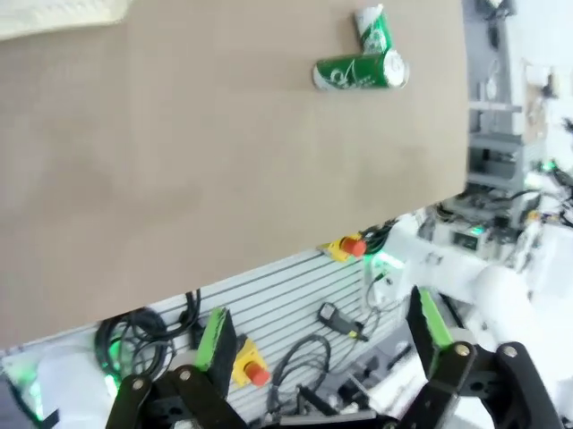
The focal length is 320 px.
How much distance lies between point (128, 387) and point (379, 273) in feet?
2.665

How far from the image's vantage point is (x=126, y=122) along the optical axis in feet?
1.000

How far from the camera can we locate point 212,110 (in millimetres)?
360

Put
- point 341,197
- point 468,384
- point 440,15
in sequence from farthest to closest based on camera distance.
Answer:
point 440,15, point 341,197, point 468,384

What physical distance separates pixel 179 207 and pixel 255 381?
39.5 centimetres

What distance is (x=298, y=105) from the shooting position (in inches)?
17.00

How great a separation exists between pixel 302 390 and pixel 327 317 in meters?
0.200

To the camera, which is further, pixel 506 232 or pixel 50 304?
pixel 506 232

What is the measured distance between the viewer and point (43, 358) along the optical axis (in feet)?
1.308

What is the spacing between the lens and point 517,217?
6.748 ft

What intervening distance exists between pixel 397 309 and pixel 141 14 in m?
1.040

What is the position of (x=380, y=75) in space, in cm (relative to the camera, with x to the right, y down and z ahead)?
(10.6, -18.4, 34.5)

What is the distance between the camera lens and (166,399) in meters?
0.091

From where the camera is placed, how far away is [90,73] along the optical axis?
264 mm

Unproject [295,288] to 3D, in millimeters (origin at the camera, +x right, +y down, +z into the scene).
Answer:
(9, 130, 716)

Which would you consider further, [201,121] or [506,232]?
[506,232]

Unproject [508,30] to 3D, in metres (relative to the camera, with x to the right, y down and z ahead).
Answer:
(2.678, -2.472, 2.806)

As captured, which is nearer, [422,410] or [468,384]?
[422,410]

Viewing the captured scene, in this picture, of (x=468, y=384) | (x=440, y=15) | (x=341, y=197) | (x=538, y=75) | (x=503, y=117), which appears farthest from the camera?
(x=503, y=117)

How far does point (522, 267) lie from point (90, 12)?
117.46 inches

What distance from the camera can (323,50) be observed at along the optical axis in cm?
43.0

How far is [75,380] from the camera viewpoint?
0.395m

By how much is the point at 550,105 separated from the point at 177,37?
321.0 centimetres
